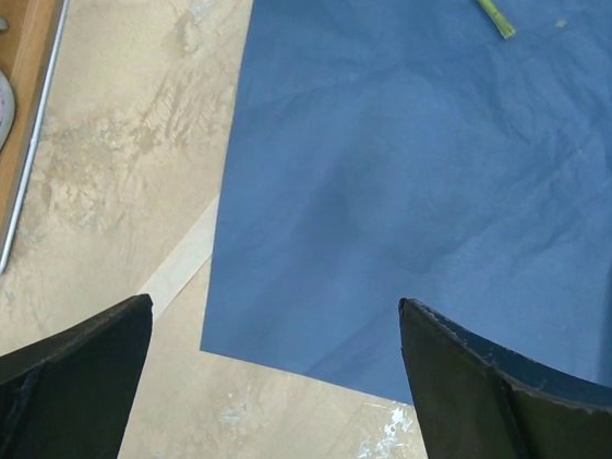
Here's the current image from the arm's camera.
Which one is less deep in the scene, the point at (x=484, y=45) or the point at (x=136, y=300)?
the point at (x=136, y=300)
Tell me the distance from the viewpoint to the point at (x=295, y=178).
~30.4 centimeters
What is the depth value of the point at (x=390, y=92)?
~29.3 centimeters
The point at (x=47, y=417) is how far from the camera?
~8.3 centimeters
Need depth of the point at (x=336, y=310) from the camera.
~30.7 centimeters
depth of the point at (x=470, y=31)
~28.6 centimeters
